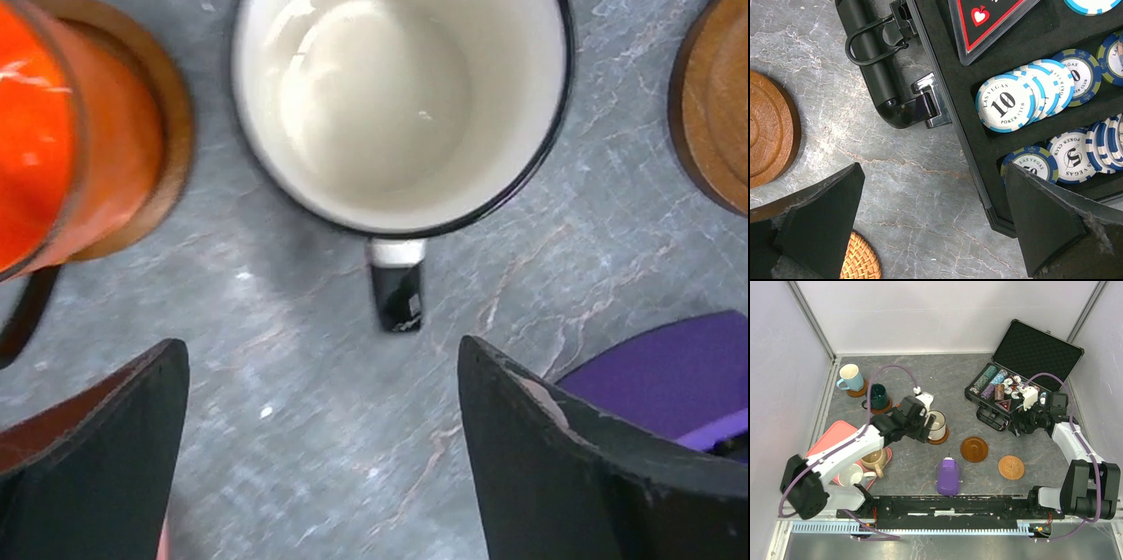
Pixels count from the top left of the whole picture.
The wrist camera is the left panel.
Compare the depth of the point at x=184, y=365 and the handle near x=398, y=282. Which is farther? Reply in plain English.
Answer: Farther: the handle near x=398, y=282
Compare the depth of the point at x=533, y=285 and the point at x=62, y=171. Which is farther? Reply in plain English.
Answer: Farther: the point at x=533, y=285
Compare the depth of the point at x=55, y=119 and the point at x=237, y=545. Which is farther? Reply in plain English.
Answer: Farther: the point at x=237, y=545
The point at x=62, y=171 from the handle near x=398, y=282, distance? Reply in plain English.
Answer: 16 centimeters
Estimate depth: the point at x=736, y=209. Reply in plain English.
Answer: Roughly 26 centimeters.
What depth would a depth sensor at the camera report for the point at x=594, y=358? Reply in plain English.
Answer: Close to 28 centimeters.
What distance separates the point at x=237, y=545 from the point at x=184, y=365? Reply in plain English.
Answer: About 18 centimeters, straight-line.
